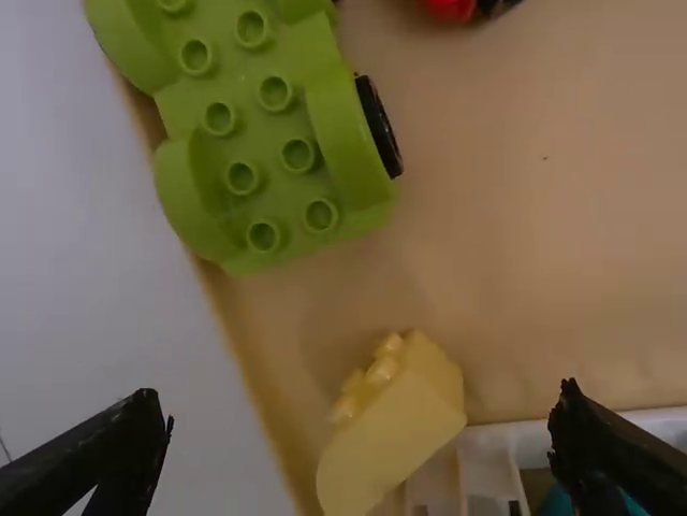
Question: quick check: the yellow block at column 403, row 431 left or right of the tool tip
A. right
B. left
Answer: A

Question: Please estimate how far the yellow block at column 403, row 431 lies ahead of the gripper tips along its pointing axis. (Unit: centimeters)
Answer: 1.3 cm

